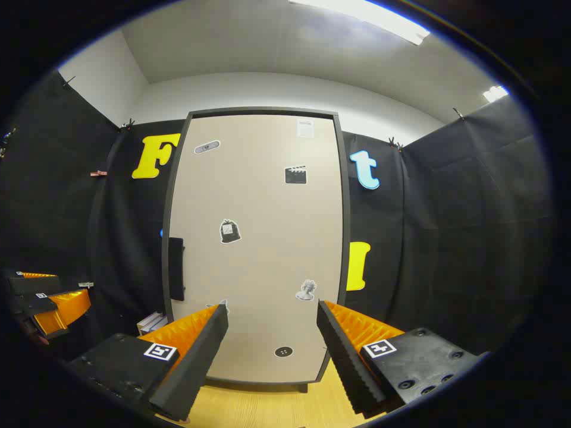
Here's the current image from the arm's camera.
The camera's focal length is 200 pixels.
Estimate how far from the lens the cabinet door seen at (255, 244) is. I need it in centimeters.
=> 36 centimeters.
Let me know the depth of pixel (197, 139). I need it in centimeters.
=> 38 centimeters.
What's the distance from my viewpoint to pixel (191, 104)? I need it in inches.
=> 40 inches.
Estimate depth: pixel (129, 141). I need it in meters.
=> 0.87 meters.
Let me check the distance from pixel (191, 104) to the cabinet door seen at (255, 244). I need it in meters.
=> 1.28 meters.
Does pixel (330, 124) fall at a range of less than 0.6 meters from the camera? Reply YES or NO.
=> YES.
